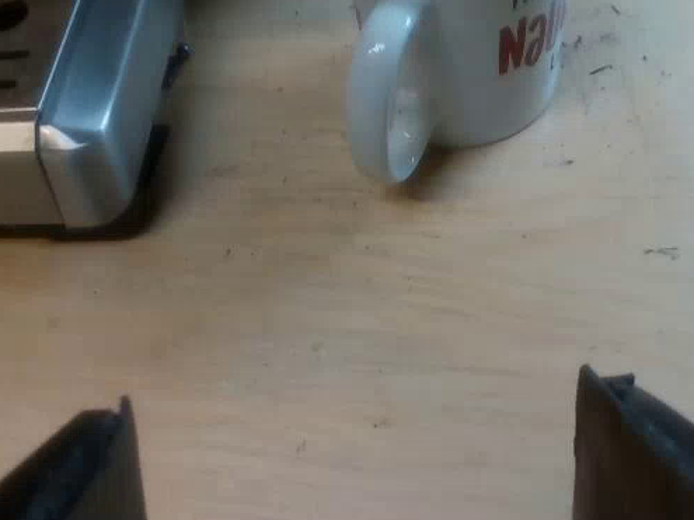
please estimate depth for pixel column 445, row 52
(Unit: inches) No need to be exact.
12
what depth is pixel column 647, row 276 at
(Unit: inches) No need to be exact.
12
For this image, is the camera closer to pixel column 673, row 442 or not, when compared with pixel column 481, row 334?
yes
